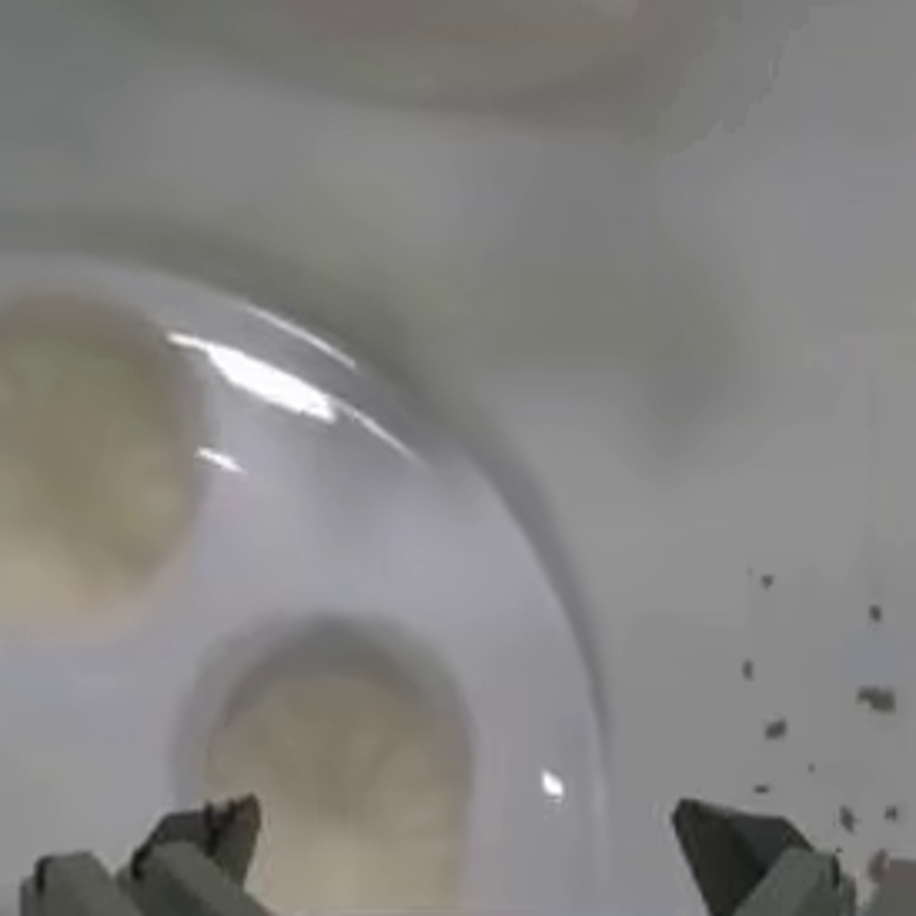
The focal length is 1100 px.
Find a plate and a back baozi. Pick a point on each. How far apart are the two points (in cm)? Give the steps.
Plate: at (509, 576), depth ≈ 32.5 cm
Back baozi: at (339, 763), depth ≈ 32.0 cm
Offset in the image plane ≈ 7.4 cm
Depth offset = 32.5 - 32.0 = 0.5 cm
Distance = √(offset in the image plane² + depth offset²) = √(7.4² + 0.5²) = 7.4 cm
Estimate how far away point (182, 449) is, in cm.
31.1
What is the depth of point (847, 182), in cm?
38.6
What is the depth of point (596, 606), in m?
0.348
